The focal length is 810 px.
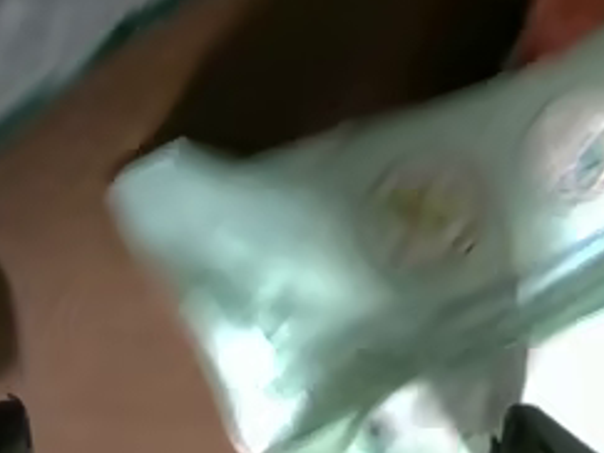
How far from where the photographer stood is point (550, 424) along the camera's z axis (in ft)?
0.292

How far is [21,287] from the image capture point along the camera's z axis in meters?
0.112

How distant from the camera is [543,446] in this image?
0.275 feet

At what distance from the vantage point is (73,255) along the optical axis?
0.379ft
